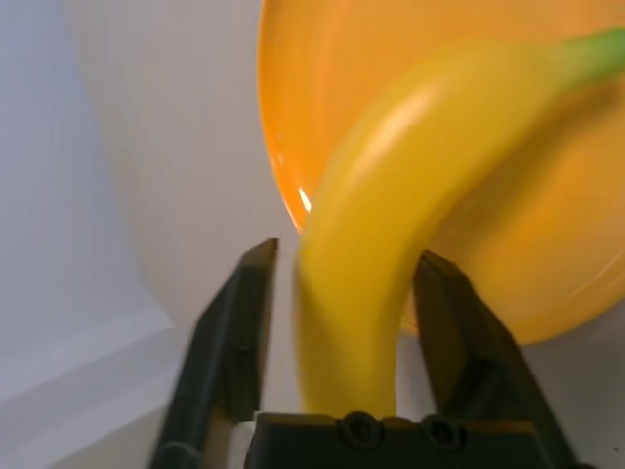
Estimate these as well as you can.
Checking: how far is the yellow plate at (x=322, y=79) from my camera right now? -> From the lens, the yellow plate at (x=322, y=79) is about 19.4 centimetres away.
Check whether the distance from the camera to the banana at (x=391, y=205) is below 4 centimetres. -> No.
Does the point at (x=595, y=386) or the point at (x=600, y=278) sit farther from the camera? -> When the point at (x=595, y=386) and the point at (x=600, y=278) are compared by camera distance, the farther is the point at (x=595, y=386).
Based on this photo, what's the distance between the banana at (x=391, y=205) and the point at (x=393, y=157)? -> A straight line from the banana at (x=391, y=205) to the point at (x=393, y=157) would be 1.2 centimetres long.
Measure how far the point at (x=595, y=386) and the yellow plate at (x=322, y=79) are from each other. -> Taking depth into account, the point at (x=595, y=386) and the yellow plate at (x=322, y=79) are 17.4 centimetres apart.
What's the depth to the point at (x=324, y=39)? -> The camera is separated from the point at (x=324, y=39) by 18.5 centimetres.
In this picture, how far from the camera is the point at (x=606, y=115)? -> From the viewpoint of this photo, the point at (x=606, y=115) is 10.5 centimetres away.
